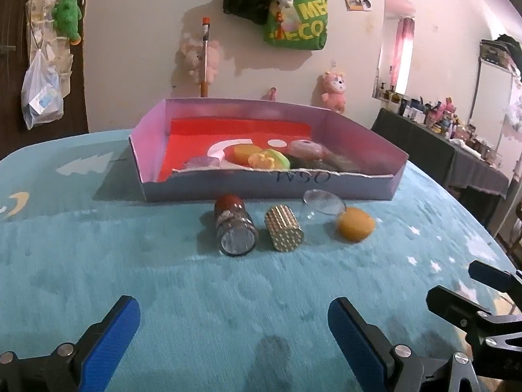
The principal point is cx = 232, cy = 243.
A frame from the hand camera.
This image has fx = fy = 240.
Identify the gold studded cylinder and give its position relative to the camera as x, y, z in mm, using the axes x right, y down, z forward. 38, -4, 176
